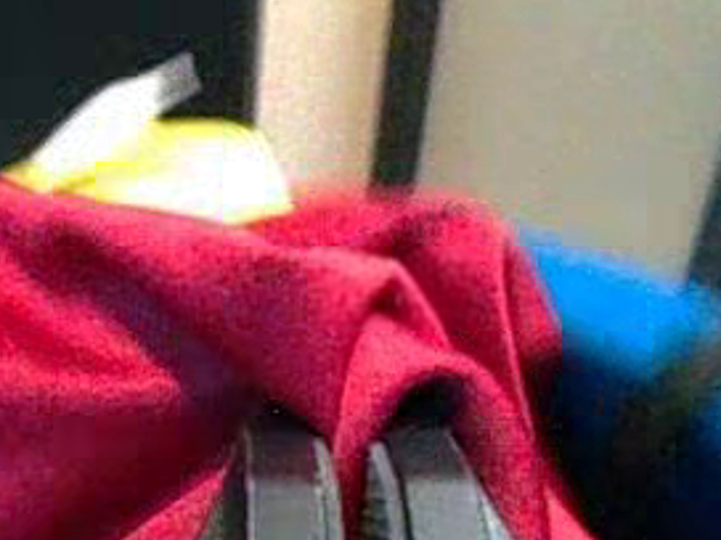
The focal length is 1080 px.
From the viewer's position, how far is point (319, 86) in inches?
32.53

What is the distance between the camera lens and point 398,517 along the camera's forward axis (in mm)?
83

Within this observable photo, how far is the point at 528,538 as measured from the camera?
101 mm

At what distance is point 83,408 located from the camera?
0.110m

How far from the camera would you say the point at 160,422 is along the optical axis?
10.9 cm

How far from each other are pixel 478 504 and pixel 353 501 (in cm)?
1.2

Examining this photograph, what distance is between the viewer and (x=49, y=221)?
120mm

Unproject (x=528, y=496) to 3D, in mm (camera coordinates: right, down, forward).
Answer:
(15, 21, 102)

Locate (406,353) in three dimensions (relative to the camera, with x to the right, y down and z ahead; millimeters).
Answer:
(4, 7, 96)

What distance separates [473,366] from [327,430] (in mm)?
15

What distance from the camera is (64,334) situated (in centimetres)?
11.5

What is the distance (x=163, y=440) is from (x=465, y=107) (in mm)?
816

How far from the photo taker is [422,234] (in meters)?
0.116

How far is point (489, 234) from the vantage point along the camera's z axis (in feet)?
0.381

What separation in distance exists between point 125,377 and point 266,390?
1.9 cm

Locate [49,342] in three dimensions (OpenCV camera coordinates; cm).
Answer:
(-3.4, 0.8, 11.5)

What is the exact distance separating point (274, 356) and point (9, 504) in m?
0.037

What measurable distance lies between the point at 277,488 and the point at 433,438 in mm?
15
